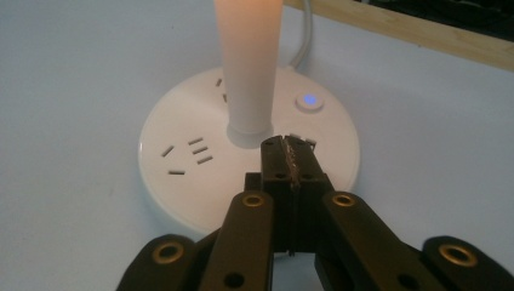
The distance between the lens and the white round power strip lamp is 125mm.
